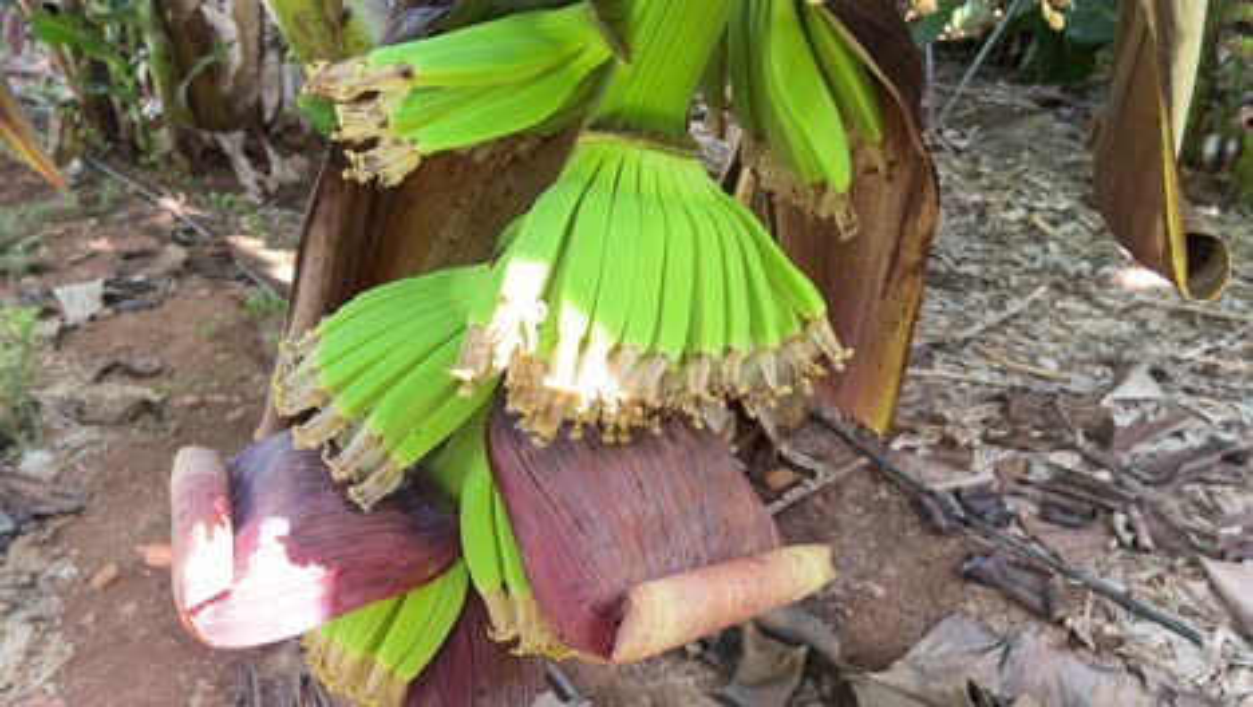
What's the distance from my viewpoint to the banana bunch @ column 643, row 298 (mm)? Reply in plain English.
The banana bunch @ column 643, row 298 appears at a camera distance of 1009 mm.
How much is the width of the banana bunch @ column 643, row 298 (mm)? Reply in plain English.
Width-wise, the banana bunch @ column 643, row 298 comes in at 190 mm.
